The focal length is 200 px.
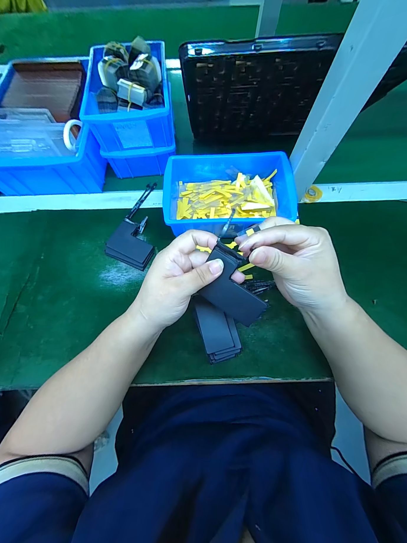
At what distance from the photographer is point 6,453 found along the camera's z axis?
208 mm

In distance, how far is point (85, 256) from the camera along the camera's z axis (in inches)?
13.60

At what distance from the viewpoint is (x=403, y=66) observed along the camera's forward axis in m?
0.24

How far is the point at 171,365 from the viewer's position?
0.939ft

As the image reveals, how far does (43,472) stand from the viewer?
0.20m

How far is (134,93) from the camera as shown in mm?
307

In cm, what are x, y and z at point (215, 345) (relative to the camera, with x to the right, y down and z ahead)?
(1.5, 9.3, 25.1)

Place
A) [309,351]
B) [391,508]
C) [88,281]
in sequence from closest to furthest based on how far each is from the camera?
[391,508] < [309,351] < [88,281]

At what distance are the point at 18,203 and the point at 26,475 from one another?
0.43 meters

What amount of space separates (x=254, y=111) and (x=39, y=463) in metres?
0.56

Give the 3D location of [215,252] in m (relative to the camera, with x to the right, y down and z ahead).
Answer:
(0.012, -0.019, 0.200)

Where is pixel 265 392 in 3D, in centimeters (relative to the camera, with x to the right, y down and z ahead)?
(11.7, 22.6, 37.4)

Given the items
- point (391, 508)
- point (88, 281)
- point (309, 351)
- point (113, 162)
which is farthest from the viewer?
point (113, 162)

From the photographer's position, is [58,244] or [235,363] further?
[58,244]

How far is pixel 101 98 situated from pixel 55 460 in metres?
0.50

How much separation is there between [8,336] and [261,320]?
38.2 cm

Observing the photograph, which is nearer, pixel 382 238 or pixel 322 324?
pixel 322 324

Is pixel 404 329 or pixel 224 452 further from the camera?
pixel 404 329

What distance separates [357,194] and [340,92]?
226mm

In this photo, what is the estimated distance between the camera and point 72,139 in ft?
1.19

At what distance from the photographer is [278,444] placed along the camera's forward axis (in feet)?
0.76

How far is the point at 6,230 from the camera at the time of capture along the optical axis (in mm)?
368

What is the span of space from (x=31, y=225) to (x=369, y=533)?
0.58 metres
